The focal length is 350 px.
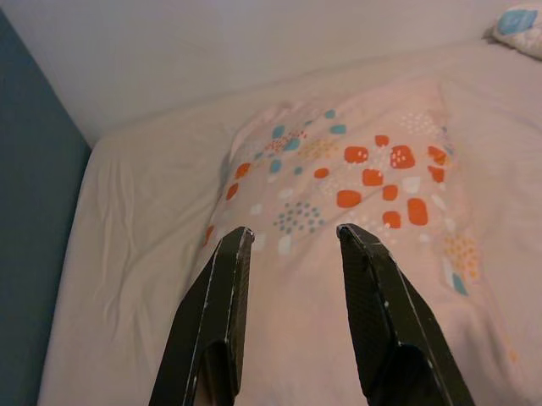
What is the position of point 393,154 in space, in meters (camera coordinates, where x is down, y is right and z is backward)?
(-0.065, 0.162, -0.462)

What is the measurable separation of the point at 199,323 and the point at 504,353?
376 millimetres

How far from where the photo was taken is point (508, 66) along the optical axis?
34.02 inches

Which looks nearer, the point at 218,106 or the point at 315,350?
the point at 315,350

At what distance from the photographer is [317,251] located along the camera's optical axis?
385 millimetres

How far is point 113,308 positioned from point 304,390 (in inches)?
15.33

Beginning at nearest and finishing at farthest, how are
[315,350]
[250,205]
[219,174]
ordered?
[315,350] < [250,205] < [219,174]

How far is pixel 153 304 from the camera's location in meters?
0.563

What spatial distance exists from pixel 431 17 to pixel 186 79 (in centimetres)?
66.9

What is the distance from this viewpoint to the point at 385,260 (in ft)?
0.282

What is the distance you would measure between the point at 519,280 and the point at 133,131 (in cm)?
87.0

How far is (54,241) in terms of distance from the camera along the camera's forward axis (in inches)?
25.45

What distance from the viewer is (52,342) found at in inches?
21.21

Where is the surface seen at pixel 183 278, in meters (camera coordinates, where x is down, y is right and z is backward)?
(0.130, -0.152, -0.588)

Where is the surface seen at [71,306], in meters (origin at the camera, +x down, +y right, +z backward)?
(0.177, -0.340, -0.583)

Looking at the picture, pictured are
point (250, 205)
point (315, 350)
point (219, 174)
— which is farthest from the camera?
point (219, 174)

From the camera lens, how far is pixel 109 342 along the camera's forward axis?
1.737ft

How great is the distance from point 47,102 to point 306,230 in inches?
26.85

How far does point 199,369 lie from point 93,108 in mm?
964

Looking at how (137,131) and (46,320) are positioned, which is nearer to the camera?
(46,320)

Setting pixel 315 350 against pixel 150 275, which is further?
pixel 150 275

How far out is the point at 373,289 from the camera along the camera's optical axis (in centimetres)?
8.1

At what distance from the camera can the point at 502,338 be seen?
1.143 feet
